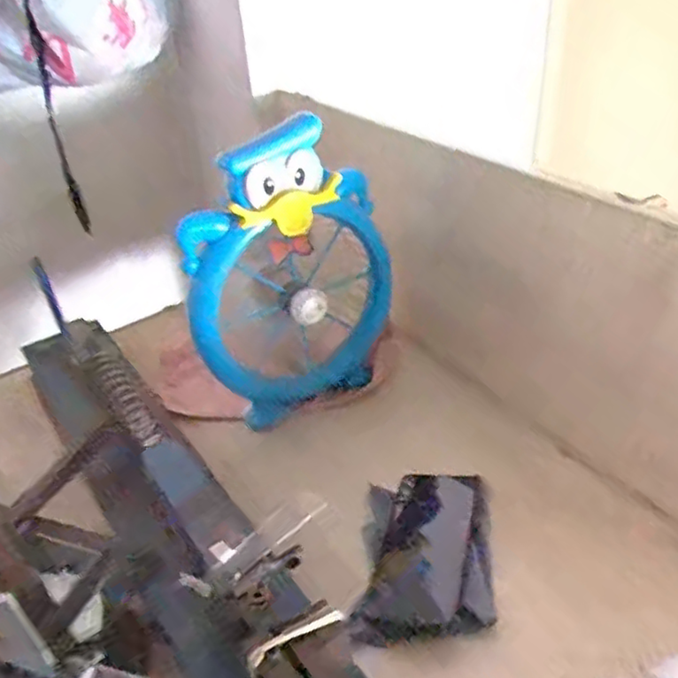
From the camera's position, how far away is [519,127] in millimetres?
1579

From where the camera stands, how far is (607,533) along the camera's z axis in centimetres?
56.2

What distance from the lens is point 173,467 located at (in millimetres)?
671

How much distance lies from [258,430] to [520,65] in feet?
3.74

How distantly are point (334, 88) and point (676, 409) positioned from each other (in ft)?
2.72

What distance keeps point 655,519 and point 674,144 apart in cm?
197.3

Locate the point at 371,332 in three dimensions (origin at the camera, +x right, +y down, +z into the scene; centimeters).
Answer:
(3.8, -0.8, 77.4)

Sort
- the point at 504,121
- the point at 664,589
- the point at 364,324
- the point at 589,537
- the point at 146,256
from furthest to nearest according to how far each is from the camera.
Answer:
1. the point at 146,256
2. the point at 504,121
3. the point at 364,324
4. the point at 589,537
5. the point at 664,589

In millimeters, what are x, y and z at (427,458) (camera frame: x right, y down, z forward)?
(95, 129, 714)

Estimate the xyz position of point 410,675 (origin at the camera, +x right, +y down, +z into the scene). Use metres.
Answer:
(0.055, 0.260, 0.513)

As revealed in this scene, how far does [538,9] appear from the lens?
1444 mm

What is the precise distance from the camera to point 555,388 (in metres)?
0.62

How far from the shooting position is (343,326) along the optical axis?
780mm

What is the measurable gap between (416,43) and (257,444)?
2.978 feet

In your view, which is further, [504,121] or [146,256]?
[146,256]

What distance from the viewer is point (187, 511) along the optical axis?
69.1 cm

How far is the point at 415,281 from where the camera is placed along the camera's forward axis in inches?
29.28

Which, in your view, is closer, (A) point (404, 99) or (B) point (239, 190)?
(B) point (239, 190)

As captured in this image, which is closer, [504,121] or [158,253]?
[504,121]

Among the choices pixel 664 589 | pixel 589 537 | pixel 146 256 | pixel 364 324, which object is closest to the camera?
pixel 664 589

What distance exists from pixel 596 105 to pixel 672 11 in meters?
0.30

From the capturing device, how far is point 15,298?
4.604 ft

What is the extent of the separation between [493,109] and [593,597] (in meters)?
1.22
